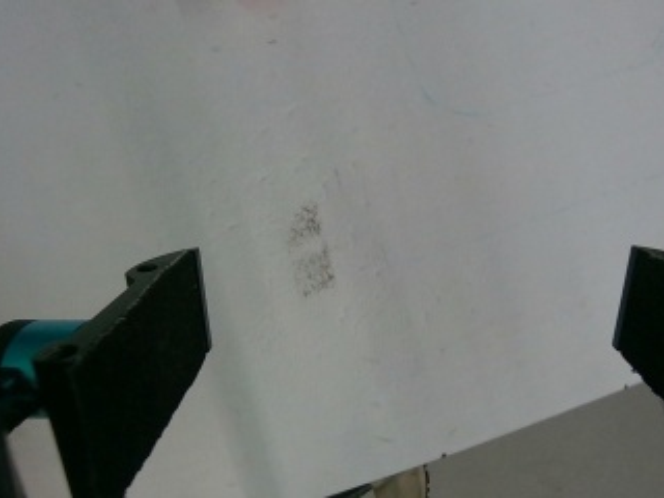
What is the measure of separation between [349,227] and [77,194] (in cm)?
16.1

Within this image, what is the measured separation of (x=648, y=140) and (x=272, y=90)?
238 millimetres

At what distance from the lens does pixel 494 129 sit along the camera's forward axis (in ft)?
0.894

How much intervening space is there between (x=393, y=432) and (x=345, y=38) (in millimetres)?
244

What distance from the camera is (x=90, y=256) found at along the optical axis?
276mm

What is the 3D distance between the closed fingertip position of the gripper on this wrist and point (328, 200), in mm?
167

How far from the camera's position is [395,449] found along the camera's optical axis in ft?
0.921

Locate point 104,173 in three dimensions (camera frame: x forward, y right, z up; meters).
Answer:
(0.273, -0.133, 0.045)

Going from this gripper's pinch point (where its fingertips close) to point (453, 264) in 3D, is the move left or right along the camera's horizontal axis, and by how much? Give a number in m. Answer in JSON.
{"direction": "right", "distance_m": 0.059}

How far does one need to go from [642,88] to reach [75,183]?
35.2 cm

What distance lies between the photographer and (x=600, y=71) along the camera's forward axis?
27.1cm

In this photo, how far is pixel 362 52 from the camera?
0.886 feet

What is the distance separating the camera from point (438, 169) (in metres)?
0.273

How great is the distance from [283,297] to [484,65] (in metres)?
0.188

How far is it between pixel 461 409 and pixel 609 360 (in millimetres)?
101

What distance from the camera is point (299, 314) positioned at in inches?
10.92

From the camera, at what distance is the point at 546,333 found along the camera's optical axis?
10.93 inches

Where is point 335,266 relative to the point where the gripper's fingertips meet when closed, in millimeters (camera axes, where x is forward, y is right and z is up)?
(164, -14, -4)

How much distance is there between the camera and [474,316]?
0.277 metres

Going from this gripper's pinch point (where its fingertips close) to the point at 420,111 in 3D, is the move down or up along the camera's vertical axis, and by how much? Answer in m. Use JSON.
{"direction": "up", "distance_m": 0.091}

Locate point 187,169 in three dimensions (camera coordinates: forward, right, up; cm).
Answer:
(27.3, -8.5, 4.7)

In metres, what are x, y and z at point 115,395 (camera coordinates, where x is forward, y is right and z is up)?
(0.069, -0.032, -0.022)
